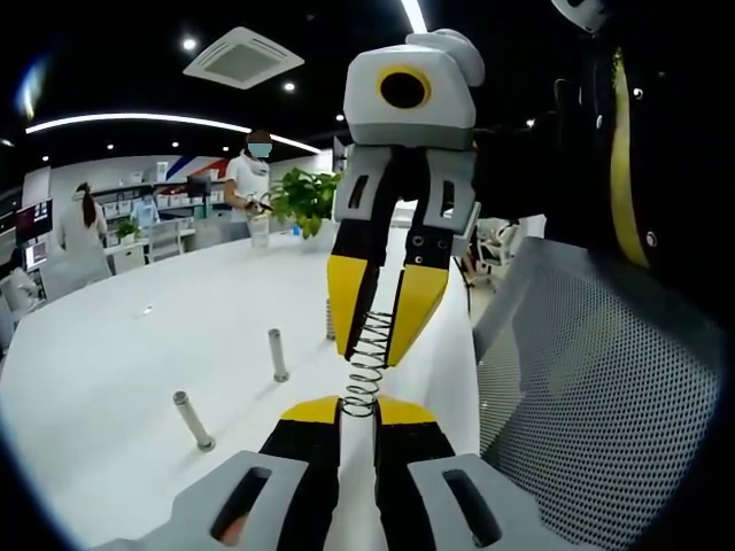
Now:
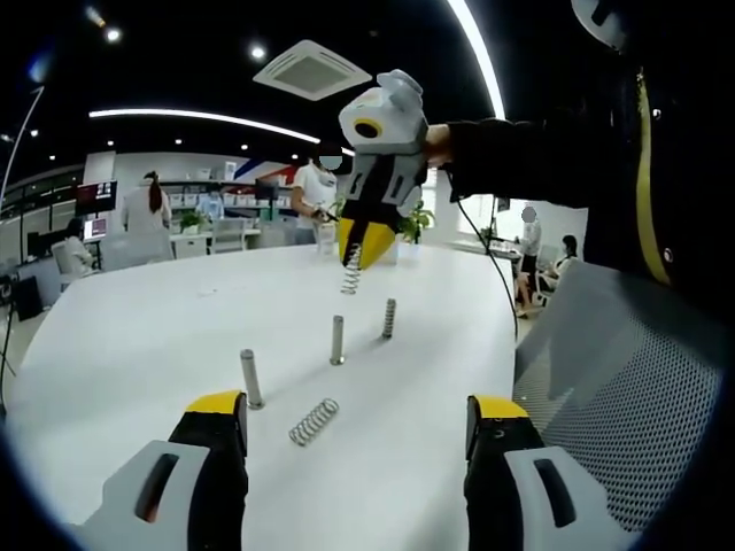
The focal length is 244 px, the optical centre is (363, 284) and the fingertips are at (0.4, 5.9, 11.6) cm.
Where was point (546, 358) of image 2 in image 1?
[509, 340]
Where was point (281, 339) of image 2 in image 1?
[222, 358]
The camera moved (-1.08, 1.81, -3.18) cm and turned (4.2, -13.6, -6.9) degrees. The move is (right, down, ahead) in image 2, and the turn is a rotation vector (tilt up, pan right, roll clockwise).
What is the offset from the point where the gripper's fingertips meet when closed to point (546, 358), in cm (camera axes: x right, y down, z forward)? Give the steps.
In image 1: (509, 340)
Lens distortion: too large to triangulate
Depth ≈ 23.5 cm
Right of the camera ≈ 23.3 cm
Down from the camera ≈ 9.4 cm
From the fingertips = (right, down, depth) - fingertips = (23.3, 9.4, 23.5) - (0.4, 5.9, 11.6) = (22.9, 3.5, 11.9) cm
Between the fingers? no
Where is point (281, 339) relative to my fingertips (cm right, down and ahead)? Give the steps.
In image 1: (222, 358)
Lens distortion: too large to triangulate
Depth ≈ 32.3 cm
Right of the camera ≈ -11.4 cm
Down from the camera ≈ 7.6 cm
From the fingertips = (right, down, depth) - fingertips = (-11.4, 7.6, 32.3) - (0.4, 5.9, 11.6) = (-11.8, 1.7, 20.7) cm
Between the fingers? no
